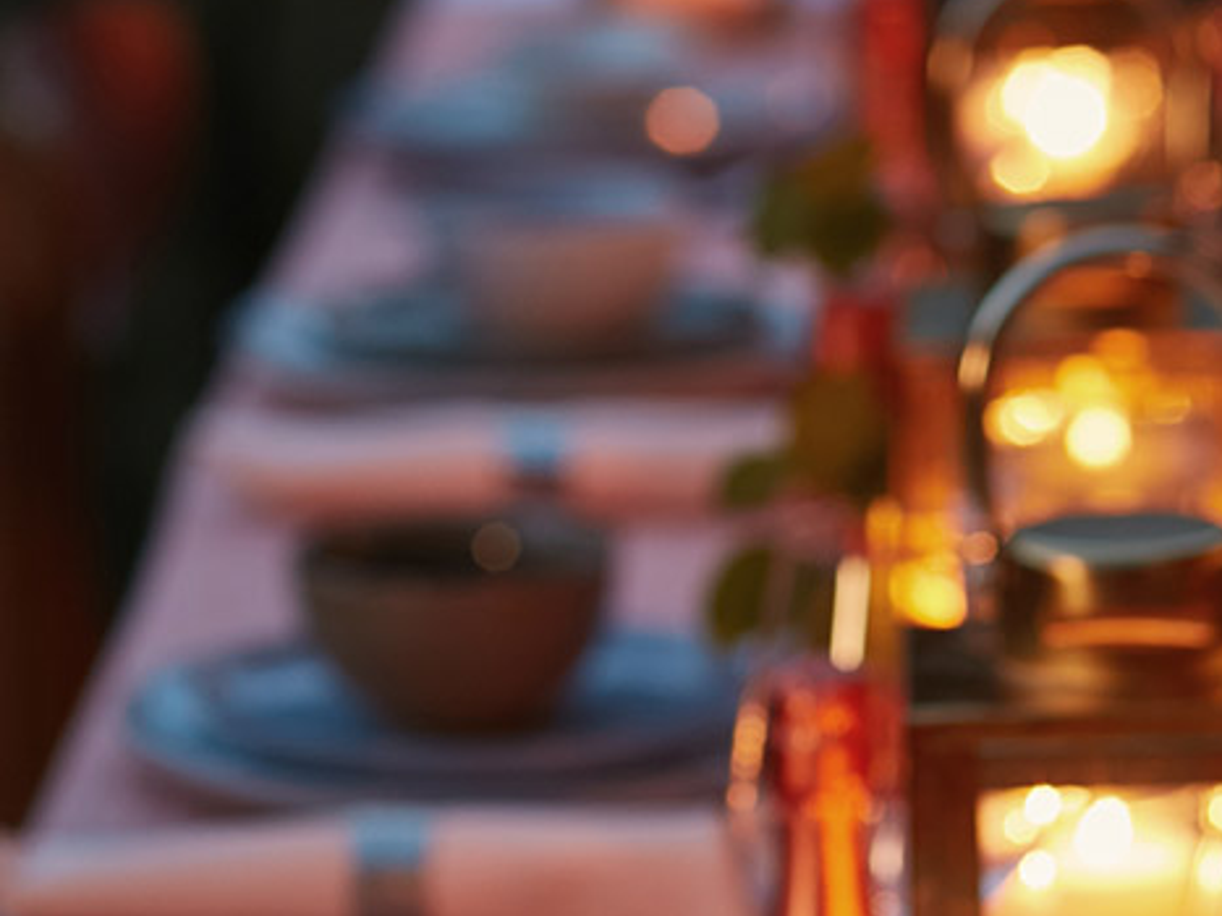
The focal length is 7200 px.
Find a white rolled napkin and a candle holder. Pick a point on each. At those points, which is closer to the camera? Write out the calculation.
White rolled napkin: pixel (488, 456), depth ≈ 292.1 cm
Candle holder: pixel (1142, 789), depth ≈ 193.7 cm
Compare the depths: 193.7 < 292.1
Closer to the camera: candle holder
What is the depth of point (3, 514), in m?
3.495
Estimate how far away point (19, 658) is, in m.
3.575
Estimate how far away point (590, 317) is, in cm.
316.6
